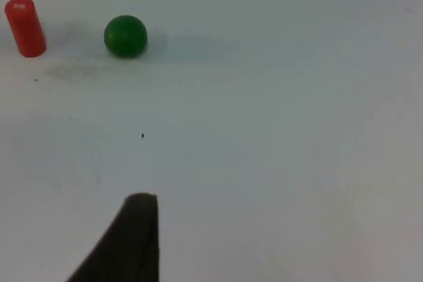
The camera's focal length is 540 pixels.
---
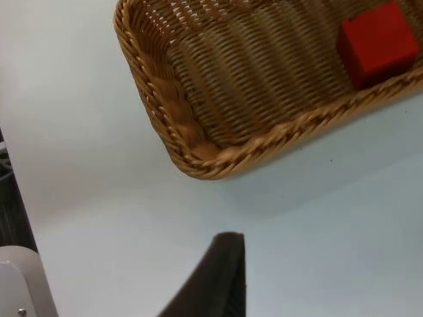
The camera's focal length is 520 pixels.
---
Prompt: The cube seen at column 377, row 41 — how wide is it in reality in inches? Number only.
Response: 2.5

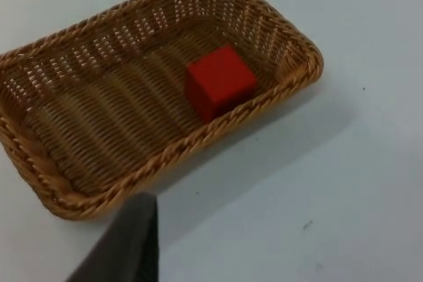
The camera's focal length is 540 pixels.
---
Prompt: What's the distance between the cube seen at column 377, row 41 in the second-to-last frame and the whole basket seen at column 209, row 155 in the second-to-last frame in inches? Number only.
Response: 6.6

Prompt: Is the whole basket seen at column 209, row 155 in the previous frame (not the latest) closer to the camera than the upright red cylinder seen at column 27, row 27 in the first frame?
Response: yep

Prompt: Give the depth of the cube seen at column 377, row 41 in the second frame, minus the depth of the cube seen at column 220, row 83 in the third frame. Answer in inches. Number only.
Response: -2.7

